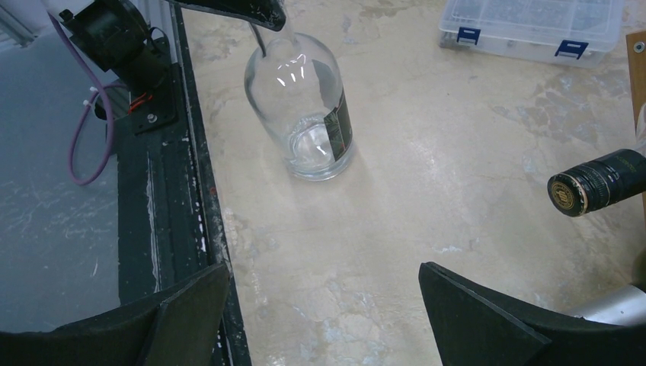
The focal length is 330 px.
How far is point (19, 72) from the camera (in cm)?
61.9
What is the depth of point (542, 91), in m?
0.408
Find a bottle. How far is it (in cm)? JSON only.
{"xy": [292, 76], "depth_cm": 27.8}
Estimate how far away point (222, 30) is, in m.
0.577
